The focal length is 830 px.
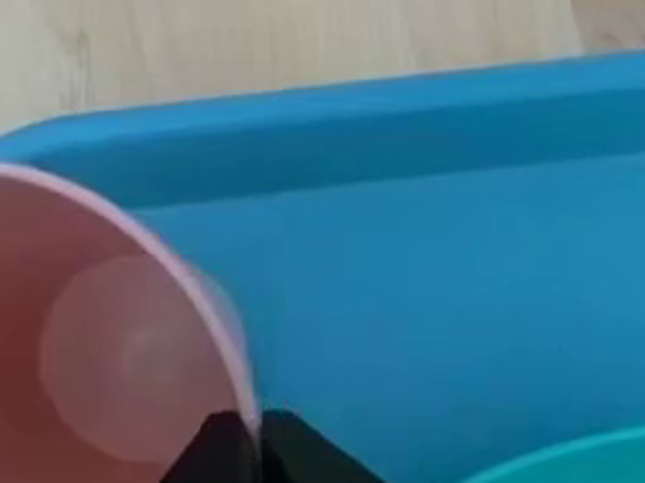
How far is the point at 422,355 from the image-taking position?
21.0cm

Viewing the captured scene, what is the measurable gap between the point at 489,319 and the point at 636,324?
3.4 centimetres

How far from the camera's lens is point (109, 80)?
0.738 feet

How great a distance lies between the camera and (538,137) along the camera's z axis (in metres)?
0.217

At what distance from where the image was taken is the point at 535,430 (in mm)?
208

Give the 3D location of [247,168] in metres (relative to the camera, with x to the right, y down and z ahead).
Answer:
(-0.019, -0.018, 0.208)

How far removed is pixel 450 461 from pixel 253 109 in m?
0.096

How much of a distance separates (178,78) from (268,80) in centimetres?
2.4

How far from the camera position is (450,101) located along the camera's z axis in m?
0.201

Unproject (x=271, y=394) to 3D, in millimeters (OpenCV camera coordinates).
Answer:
(-13, 38, 205)

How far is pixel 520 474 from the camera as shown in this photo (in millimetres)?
173

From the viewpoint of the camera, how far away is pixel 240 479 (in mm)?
83

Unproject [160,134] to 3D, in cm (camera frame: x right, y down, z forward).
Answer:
(-3.8, -2.5, 19.4)

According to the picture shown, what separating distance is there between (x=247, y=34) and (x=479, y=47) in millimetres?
62

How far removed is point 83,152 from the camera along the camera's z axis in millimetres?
192

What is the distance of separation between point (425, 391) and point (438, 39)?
0.094 m

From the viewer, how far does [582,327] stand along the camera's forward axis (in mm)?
215

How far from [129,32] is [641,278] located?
147mm

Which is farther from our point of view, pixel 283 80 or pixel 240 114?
pixel 283 80
